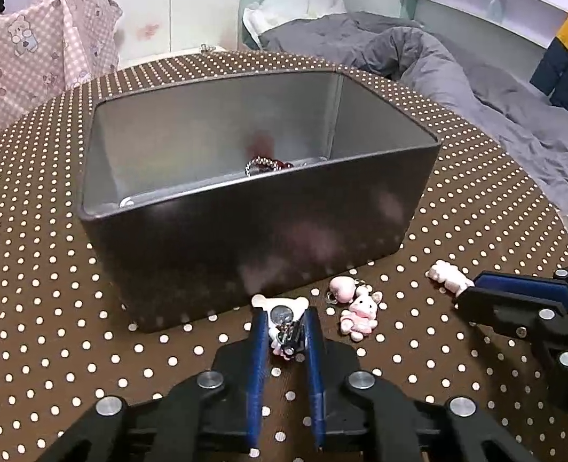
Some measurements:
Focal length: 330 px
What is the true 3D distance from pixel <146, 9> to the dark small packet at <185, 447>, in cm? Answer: not in view
Measure pixel <243, 85> to pixel <241, 79>, straight line. Measure in cm. Answer: 0.4 cm
At which pixel can you see any white-and-pink charm keychain, and how far away, in cm? Answer: <284, 322>, 12.1 cm
closer one? pixel <178, 13> / pixel <443, 335> Answer: pixel <443, 335>
Identify the one closer to the camera: the dark metal bin at <252, 232> or pixel <535, 124>. Answer: the dark metal bin at <252, 232>
